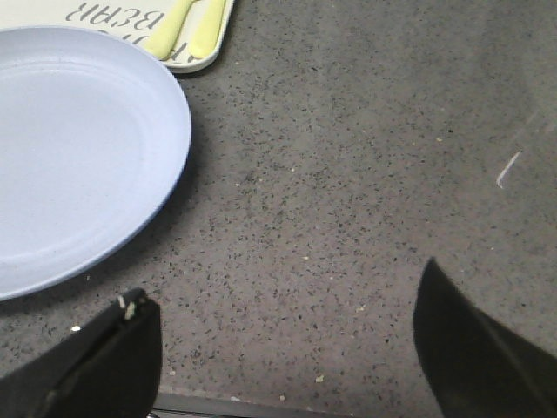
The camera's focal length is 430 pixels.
Before approaching the plate near (96, 125), how far must I move horizontally and vertically to be lined up? No need to be exact. Tell me briefly.
Answer: I'd say 5 inches to the left and 0 inches up.
How far must the end effector move forward until its tips are level with the plate near (96, 125)? No need to be exact. Tell me briefly.
Answer: It's 9 inches.
